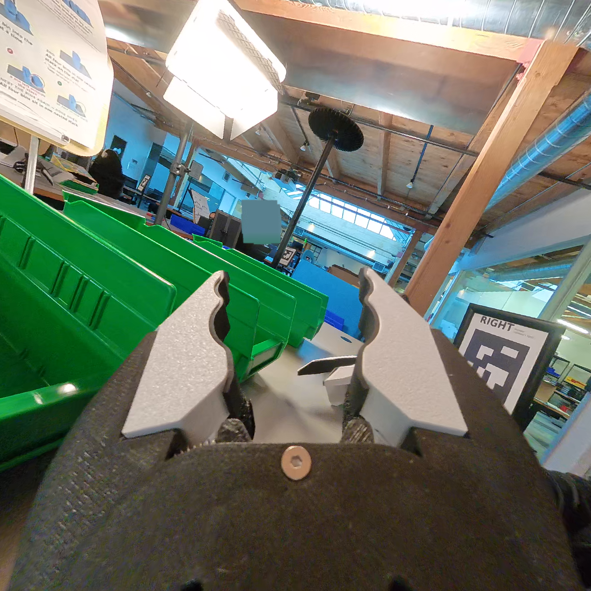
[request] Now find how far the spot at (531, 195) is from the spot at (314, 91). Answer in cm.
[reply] 371 cm
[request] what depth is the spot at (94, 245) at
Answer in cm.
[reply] 17 cm
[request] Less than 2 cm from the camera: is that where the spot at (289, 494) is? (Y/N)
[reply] N
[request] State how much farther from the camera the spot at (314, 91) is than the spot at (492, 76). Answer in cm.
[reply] 61 cm
